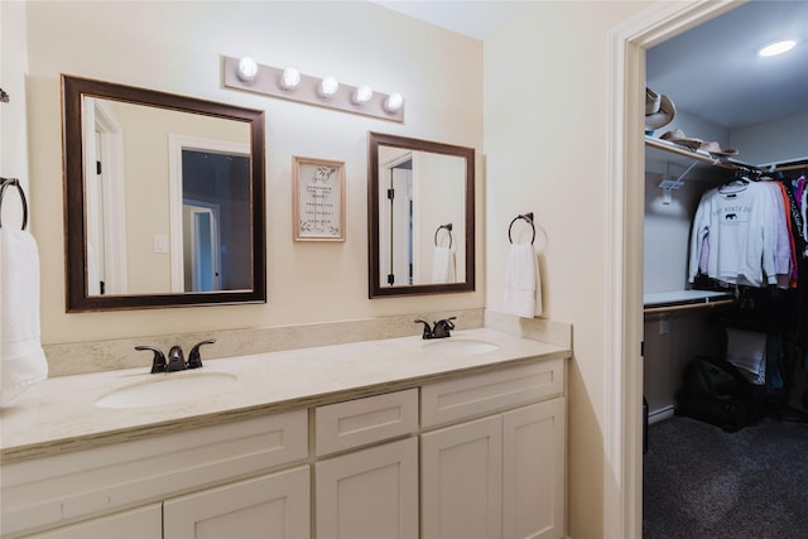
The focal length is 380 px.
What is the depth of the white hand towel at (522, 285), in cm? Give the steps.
Edge pixels: (523, 243), (522, 317)
True size: about 34.5 cm
Apparent size = sqrt((523 - 522)^2 + (317 - 243)^2) = 74 px
Distance = focal length * true size / apparent size = 380 * 34.5 / 74 = 177.2 cm
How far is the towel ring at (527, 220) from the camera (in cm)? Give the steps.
Edge pixels: (531, 212), (531, 244)
True size: about 15.9 cm
Apparent size = 244 - 212 = 32 px
Distance = focal length * true size / apparent size = 380 * 15.9 / 32 = 188.8 cm
